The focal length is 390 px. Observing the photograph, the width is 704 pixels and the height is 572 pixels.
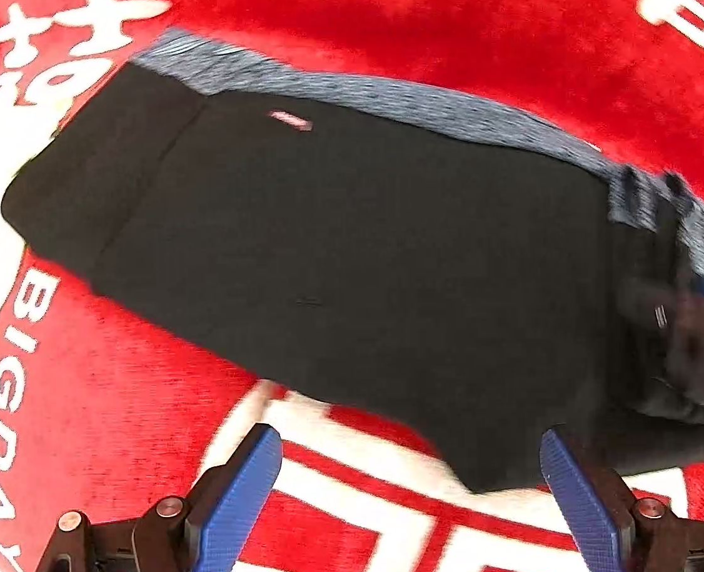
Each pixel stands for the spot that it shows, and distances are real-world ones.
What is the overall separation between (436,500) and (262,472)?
87 mm

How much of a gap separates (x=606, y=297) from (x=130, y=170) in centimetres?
26.8

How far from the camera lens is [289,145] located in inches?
7.99

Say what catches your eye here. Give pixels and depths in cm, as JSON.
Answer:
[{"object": "black pants", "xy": [355, 273], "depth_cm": 17.3}]

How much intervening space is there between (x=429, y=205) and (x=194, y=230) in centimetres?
11.8

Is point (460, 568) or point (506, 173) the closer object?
point (460, 568)

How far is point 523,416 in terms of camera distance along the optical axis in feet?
0.475

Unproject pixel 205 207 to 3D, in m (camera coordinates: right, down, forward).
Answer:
(-0.075, -0.040, 0.183)

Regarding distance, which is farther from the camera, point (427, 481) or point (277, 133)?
point (277, 133)

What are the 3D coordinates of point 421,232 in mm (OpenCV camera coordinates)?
(33, -26, 183)

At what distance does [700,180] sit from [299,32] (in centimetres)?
35.2

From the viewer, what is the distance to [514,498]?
0.468ft

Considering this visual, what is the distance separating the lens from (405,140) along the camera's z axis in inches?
8.13

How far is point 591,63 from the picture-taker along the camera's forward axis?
7.65 inches

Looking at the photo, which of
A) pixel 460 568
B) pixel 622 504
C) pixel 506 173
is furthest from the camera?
pixel 506 173

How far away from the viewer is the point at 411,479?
0.149 metres

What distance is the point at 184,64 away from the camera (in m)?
0.219

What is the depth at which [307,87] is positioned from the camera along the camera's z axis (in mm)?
219
